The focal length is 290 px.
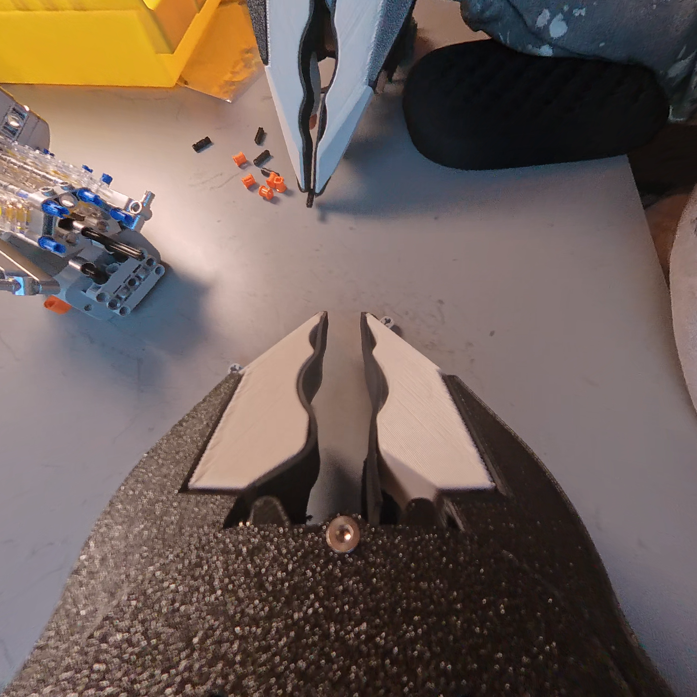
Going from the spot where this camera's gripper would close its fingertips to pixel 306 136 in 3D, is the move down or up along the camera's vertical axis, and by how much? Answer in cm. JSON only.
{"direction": "up", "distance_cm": 12.0}

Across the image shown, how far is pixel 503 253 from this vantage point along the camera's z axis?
189mm

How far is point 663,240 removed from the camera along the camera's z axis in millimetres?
188

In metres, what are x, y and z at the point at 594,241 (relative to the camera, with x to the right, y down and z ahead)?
(0.159, -0.069, 0.188)

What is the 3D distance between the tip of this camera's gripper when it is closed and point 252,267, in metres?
0.086

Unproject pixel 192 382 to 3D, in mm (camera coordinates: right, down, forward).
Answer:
(-90, 19, 168)

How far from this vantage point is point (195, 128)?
245mm

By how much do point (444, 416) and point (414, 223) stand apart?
160 millimetres

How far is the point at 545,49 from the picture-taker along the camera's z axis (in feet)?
0.723

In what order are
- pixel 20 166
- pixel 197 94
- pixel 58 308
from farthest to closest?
pixel 197 94, pixel 58 308, pixel 20 166

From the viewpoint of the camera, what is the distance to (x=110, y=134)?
24.7cm

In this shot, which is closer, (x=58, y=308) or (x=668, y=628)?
(x=668, y=628)

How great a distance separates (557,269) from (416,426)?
16.9 cm

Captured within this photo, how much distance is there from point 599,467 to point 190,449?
0.588 ft

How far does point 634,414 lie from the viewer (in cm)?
15.0

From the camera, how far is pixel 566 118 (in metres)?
0.201

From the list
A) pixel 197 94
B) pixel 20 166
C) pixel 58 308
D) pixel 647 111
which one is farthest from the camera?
pixel 197 94

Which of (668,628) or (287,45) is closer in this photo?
(668,628)

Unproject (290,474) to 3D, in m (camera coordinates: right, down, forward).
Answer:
(-0.013, 0.029, 0.067)

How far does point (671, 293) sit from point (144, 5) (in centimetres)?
38.6

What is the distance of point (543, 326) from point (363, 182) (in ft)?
0.516

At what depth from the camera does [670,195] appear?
0.204 metres

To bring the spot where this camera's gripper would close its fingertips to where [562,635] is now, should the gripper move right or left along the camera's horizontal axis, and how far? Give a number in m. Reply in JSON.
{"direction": "right", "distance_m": 0.030}

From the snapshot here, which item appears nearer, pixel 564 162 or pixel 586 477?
pixel 586 477

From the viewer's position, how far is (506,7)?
204mm

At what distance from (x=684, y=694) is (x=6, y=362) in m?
0.364

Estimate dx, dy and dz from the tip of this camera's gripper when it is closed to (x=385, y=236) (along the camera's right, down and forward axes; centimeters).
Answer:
(2.5, -6.2, 4.6)
